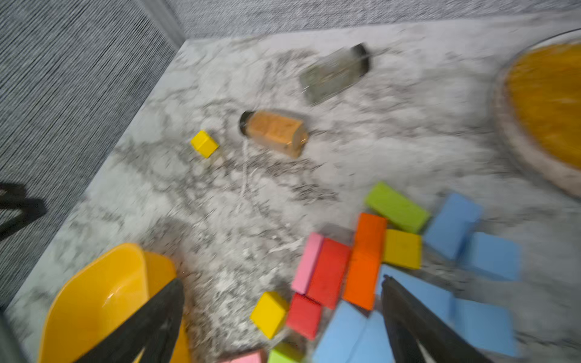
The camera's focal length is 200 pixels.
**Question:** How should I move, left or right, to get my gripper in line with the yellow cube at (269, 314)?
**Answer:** left

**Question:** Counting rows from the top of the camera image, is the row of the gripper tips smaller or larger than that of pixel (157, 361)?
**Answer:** smaller

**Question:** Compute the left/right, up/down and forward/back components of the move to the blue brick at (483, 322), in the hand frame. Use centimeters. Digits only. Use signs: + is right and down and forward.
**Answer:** [+16.6, +9.0, +4.0]

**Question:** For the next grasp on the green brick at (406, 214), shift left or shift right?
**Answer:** right

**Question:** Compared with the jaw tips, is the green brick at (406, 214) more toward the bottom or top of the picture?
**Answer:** top

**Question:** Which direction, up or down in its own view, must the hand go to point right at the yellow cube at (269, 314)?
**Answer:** down

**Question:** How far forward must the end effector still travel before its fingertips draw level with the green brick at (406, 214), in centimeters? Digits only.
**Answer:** 12.3

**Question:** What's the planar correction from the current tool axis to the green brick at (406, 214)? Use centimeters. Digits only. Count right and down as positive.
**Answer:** [+13.6, +4.9]

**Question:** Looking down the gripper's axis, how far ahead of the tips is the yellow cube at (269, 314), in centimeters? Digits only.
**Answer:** 7.0

